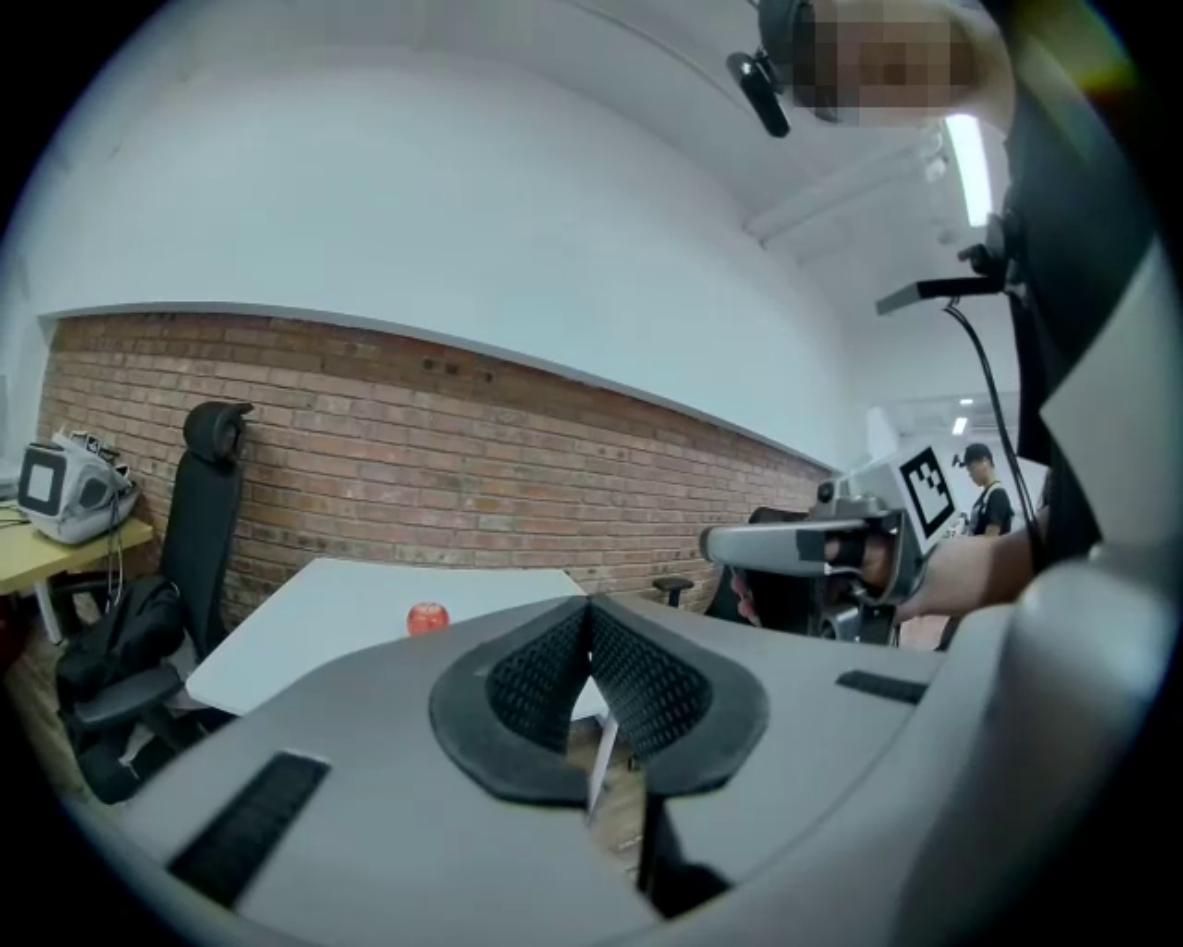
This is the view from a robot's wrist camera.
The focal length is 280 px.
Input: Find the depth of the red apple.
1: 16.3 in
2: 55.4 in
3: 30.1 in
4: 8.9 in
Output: 1
